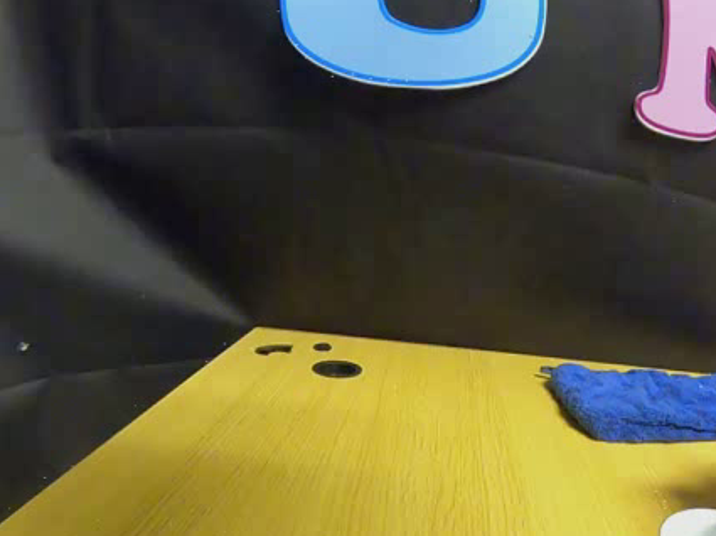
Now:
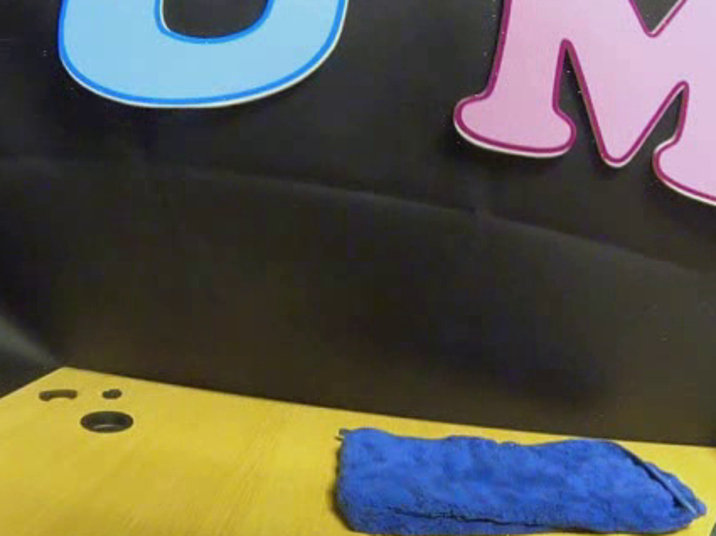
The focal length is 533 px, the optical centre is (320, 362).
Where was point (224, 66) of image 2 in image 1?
[451, 54]
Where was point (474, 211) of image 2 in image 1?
[648, 184]
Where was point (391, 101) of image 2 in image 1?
[581, 91]
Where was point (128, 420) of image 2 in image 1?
[355, 367]
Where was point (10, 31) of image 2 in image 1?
[209, 10]
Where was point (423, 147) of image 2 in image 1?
[609, 130]
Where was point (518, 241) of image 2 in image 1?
[680, 209]
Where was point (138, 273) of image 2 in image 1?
[361, 235]
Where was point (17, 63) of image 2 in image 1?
[222, 40]
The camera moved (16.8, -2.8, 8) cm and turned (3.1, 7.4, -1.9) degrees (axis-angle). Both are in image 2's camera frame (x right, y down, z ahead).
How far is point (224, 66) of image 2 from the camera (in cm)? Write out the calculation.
Match in image 1: (451, 54)
Lens distortion: too large to triangulate
Estimated depth: about 41.9 cm
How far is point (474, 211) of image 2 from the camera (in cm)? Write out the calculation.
Match in image 1: (648, 184)
Lens distortion: too large to triangulate
Estimated depth: about 47.3 cm
